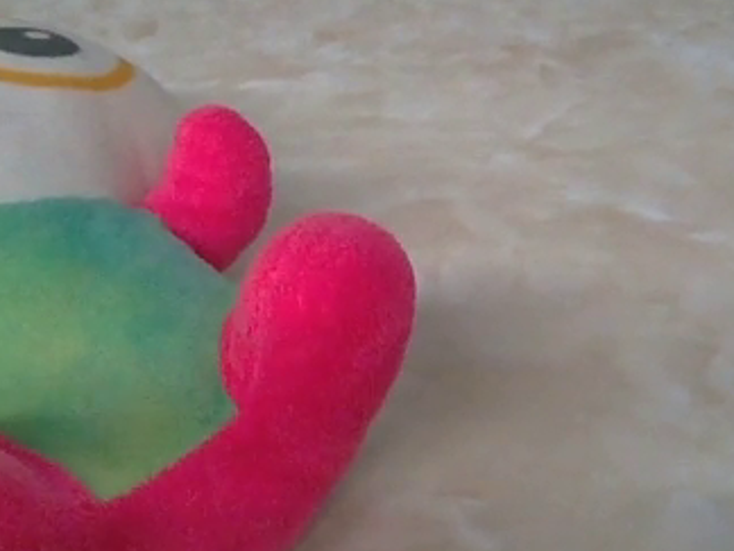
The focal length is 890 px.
pixel [282, 71] depth from viewpoint (cm)	34.9
pixel [472, 187] depth (from camera) (cm)	28.5
pixel [372, 259] vs pixel [229, 184] nearer camera	pixel [372, 259]
